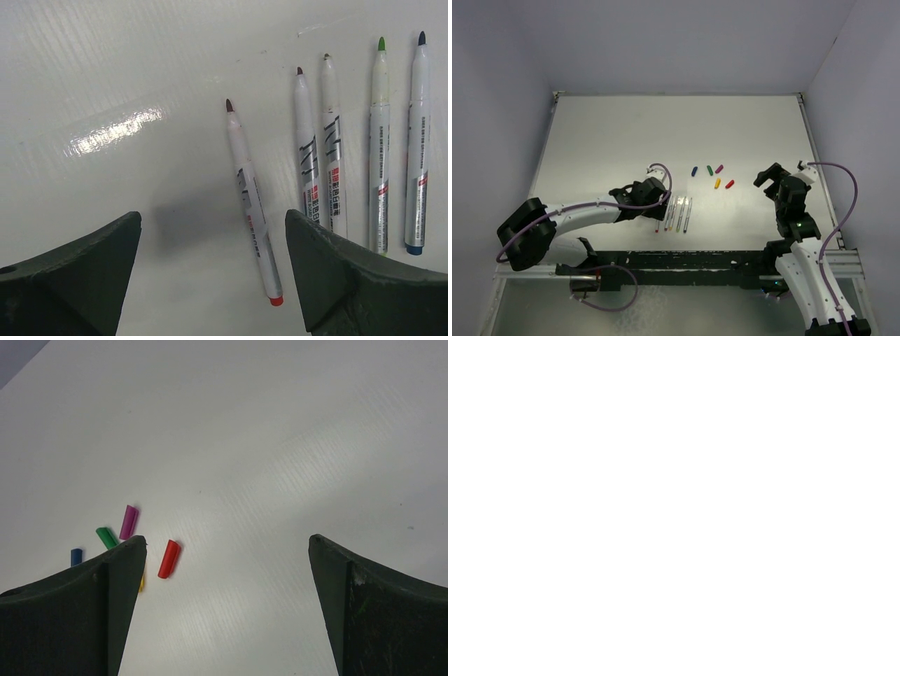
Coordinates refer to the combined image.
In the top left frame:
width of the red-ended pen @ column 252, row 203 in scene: 1.1 cm
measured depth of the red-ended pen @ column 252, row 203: 16.2 cm
